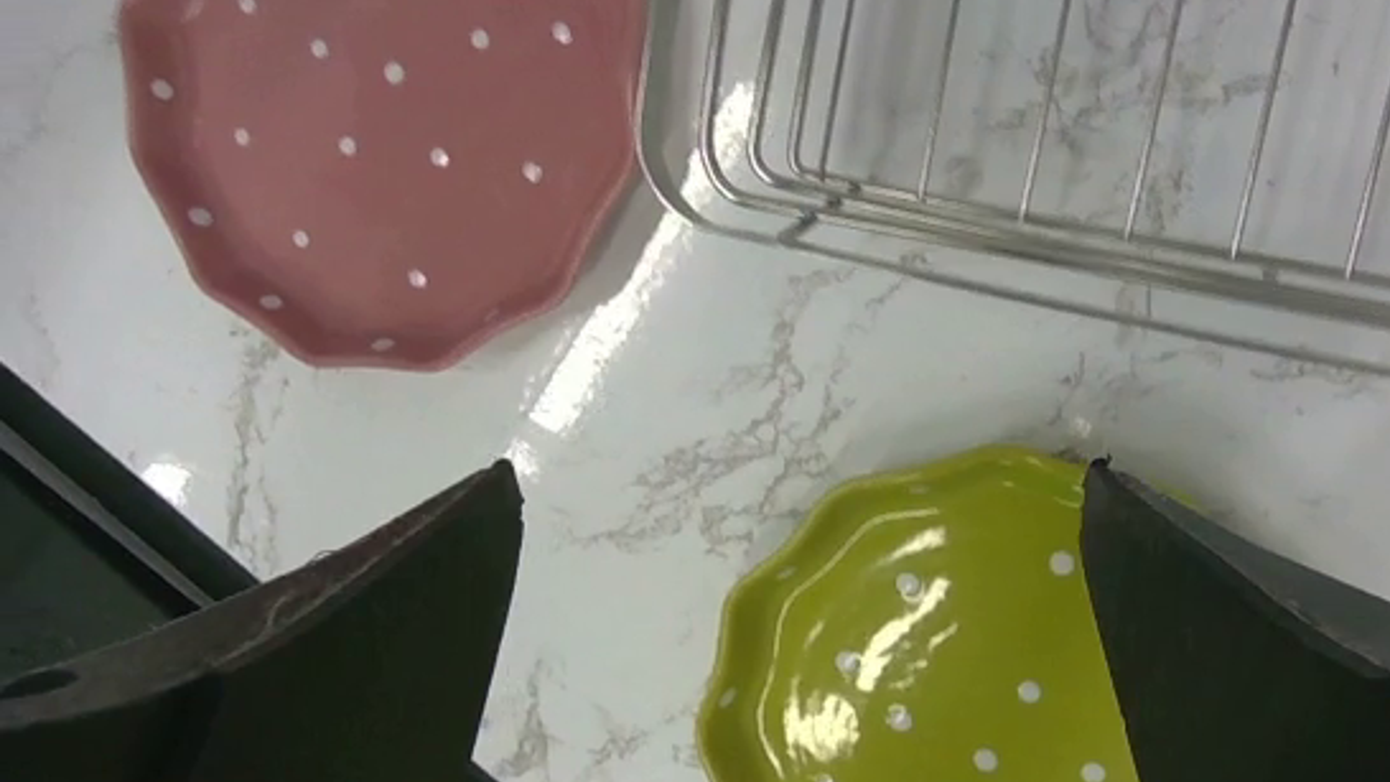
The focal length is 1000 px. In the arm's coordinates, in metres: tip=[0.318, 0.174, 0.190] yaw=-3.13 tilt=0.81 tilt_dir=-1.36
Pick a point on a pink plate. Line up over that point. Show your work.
Pink plate: at (383, 31)
Where the gripper would land: (916, 375)
Error right in the image ≈ -0.181 m
Error up in the image ≈ 0.117 m
Image right, in the arm's axes = (cos(yaw), sin(yaw)) = (cos(-3.13), sin(-3.13)) = (-1.000, -0.012)
Image up, in the arm's axes = (-sin(yaw), cos(yaw)) = (0.012, -1.000)
Move = error right × image right + error up × image up = -0.181 × (-1.000, -0.012) + 0.117 × (0.012, -1.000) = (0.182, -0.115) m
Target = tip + move = (0.318, 0.174) + (0.182, -0.115) = (0.500, 0.059) m
Distance to move = √(0.182² + (-0.115)²) = 0.215 m
Lined up before moving (within 0.02 m)? 0.215 ≥ 0.02, so no
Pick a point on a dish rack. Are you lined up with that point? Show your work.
Dish rack: at (1225, 44)
Where the gripper would land: (916, 375)
Error right in the image ≈ 0.092 m
Error up in the image ≈ 0.099 m
Image right, in the arm's axes = (cos(yaw), sin(yaw)) = (cos(-3.13), sin(-3.13)) = (-1.000, -0.012)
Image up, in the arm's axes = (-sin(yaw), cos(yaw)) = (0.012, -1.000)
Move = error right × image right + error up × image up = 0.092 × (-1.000, -0.012) + 0.099 × (0.012, -1.000) = (-0.091, -0.100) m
Target = tip + move = (0.318, 0.174) + (-0.091, -0.100) = (0.227, 0.074) m
Distance to move = √((-0.091)² + (-0.100)²) = 0.135 m
Lined up (within 0.02 m)? 0.135 ≥ 0.02, so no
